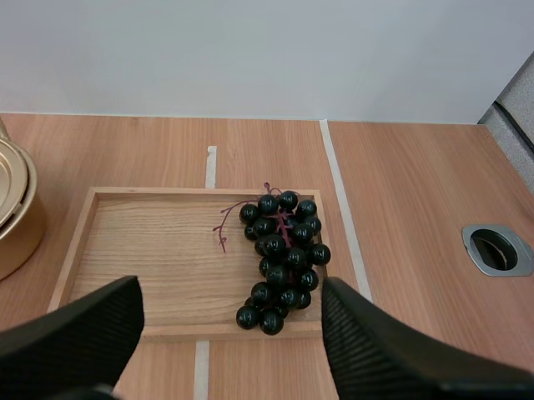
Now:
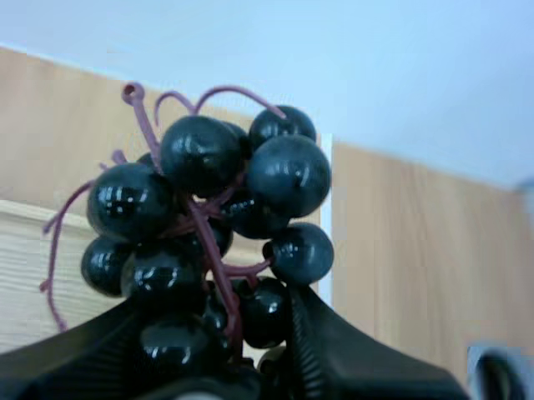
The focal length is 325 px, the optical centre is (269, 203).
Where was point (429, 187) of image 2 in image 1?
[407, 137]
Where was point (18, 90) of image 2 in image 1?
[125, 139]
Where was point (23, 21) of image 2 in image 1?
[123, 98]
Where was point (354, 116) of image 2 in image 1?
[336, 101]
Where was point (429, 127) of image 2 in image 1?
[390, 93]
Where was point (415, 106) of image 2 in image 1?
[373, 82]
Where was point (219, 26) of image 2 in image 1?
[237, 66]
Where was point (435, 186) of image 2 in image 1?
[412, 135]
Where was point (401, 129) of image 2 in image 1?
[372, 101]
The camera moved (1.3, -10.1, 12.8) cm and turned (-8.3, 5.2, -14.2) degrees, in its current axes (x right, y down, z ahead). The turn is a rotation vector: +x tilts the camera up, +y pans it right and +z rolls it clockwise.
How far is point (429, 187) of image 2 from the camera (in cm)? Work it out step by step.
In image 1: (407, 137)
Lens distortion: small
Without the rotation = (407, 137) rotated by (8.3, -5.2, 14.2) degrees = (395, 123)
Shift in y = 123 − 187 = -64 px
Pixels from centre = 123 − 203 = -80 px
Depth = (focal length × move down − pixels from centre × move ahead) ÷ shift = (325 × (-10.1) − (-80) × 12.8) ÷ (-64) = (-3282.5 − (-1024)) ÷ (-64) = -2258.5 ÷ (-64) = 35.3 cm
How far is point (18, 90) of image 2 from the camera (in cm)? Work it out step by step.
In image 1: (125, 139)
Lens distortion: small
Without the rotation = (125, 139) rotated by (8.3, -5.2, 14.2) degrees = (109, 43)
Shift in x = 109 − 18 = 91 px
Pixels from centre = 109 − 269 = -160 px
Depth = (focal length × move right − pixels from centre × move ahead) ÷ shift = (325 × 1.3 − (-160) × 12.8) ÷ 91 = (422.5 − (-2048)) ÷ 91 = 2470.5 ÷ 91 = 27.1 cm
